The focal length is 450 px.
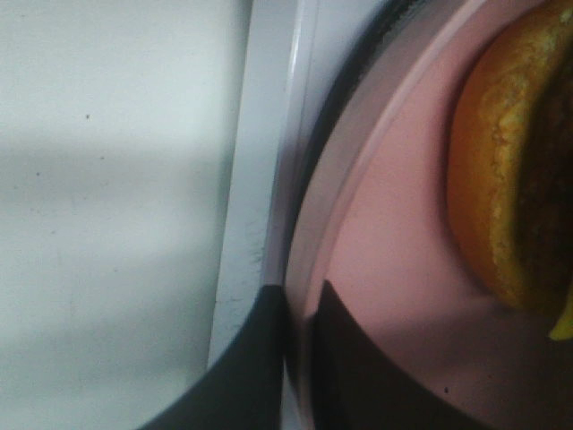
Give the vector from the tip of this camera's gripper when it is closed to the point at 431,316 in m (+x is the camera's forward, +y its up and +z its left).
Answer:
(0.021, -0.006, -0.046)

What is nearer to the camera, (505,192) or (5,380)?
(505,192)

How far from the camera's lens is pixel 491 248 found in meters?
0.123

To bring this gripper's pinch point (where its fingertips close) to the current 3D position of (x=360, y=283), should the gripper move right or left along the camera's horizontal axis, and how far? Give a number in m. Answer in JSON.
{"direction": "right", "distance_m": 0.021}

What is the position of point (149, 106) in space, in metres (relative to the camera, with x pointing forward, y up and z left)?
(0.167, 0.034, 0.051)

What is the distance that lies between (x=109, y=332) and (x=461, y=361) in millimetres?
130

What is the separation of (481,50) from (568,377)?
0.122 m

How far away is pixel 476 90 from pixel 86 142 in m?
0.126

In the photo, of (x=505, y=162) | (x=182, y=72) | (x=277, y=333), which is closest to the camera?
(x=277, y=333)

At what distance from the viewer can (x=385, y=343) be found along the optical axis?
0.446 ft

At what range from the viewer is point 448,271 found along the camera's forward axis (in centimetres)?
14.0

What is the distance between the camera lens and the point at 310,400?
0.278 feet

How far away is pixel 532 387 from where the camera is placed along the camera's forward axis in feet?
0.524

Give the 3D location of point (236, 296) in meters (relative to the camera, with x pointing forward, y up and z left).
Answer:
(0.167, -0.037, 0.019)

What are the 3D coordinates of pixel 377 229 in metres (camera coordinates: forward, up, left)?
(0.124, -0.009, -0.025)

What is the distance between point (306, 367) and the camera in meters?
0.093

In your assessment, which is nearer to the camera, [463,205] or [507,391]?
[463,205]

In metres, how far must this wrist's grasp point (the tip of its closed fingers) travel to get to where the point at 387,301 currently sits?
0.032

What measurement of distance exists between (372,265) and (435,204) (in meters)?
0.027

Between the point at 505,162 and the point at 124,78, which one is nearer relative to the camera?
the point at 505,162

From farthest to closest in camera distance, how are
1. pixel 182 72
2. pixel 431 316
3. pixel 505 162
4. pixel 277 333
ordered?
pixel 182 72
pixel 431 316
pixel 505 162
pixel 277 333

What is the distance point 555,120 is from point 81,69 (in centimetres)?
14.4

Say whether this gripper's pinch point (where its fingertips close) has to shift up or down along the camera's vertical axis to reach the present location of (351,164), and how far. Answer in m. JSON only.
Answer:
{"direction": "up", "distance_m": 0.038}

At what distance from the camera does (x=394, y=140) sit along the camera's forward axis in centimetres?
11.7

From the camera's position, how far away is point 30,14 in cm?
14.0

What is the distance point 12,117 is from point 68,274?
5.7 cm

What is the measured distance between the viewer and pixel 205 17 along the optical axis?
172 mm
